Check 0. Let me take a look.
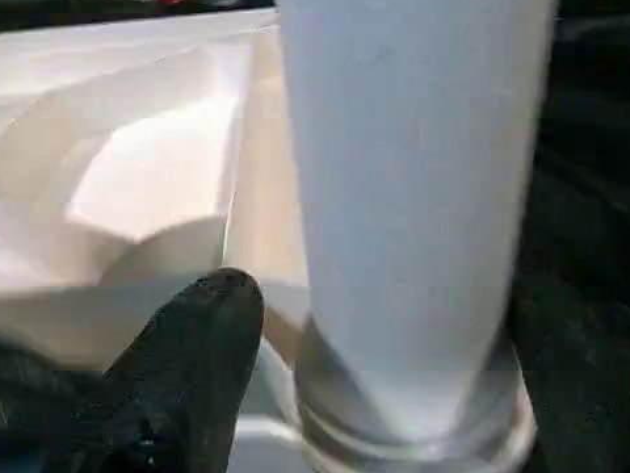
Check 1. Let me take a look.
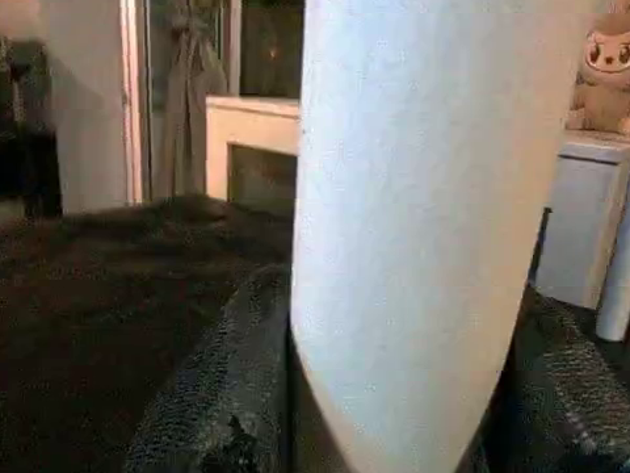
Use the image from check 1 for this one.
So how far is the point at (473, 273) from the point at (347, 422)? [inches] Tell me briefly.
Going straight from the point at (473, 273) to the point at (347, 422) covers 1.1 inches.

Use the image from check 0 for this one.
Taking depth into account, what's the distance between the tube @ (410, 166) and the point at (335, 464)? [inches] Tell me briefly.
The real-world distance between the tube @ (410, 166) and the point at (335, 464) is approximately 2.5 inches.

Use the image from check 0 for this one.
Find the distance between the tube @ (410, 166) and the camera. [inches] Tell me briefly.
The z-distance from the camera to the tube @ (410, 166) is 2.8 inches.

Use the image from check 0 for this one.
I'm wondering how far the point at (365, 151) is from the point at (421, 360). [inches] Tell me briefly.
Measured point to point, the point at (421, 360) and the point at (365, 151) are 1.5 inches apart.

